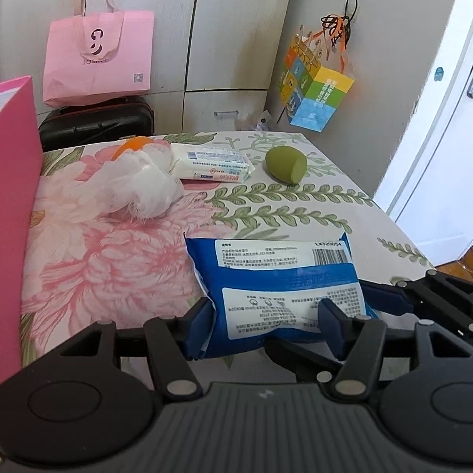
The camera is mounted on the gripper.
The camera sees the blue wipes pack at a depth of 16.1 centimetres.
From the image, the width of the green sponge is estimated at 4.9 centimetres.
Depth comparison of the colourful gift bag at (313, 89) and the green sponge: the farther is the colourful gift bag.
